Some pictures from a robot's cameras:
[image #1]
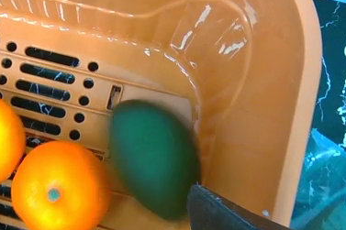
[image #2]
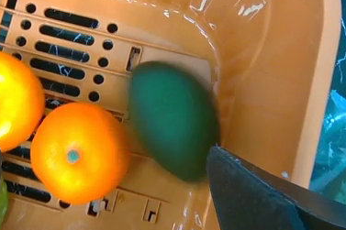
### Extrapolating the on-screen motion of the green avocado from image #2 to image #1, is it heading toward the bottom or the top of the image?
the bottom

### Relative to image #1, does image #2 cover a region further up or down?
down

